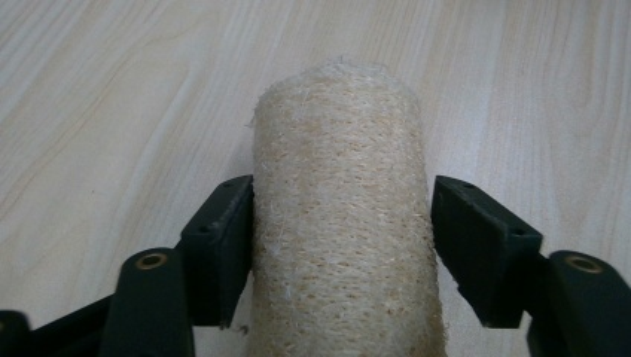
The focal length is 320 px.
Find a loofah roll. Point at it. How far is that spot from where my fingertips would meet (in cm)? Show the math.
Where the fingertips would meet: at (343, 200), depth ≈ 11.4 cm
Loofah roll: at (344, 301), depth ≈ 6.4 cm
Ahead = object depth - fingertip depth = 6.4 - 11.4 = -5.0 cm
Right of the fingertips ≈ -0.4 cm
Down from the fingertips ≈ 1.7 cm
Straight-line distance = √(ahead² + right² + down²) = √((-5.0)² + (-0.4)² + 1.7²) = 5.3 cm
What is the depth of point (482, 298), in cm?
7.1
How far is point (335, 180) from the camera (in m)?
0.072
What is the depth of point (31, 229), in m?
0.117
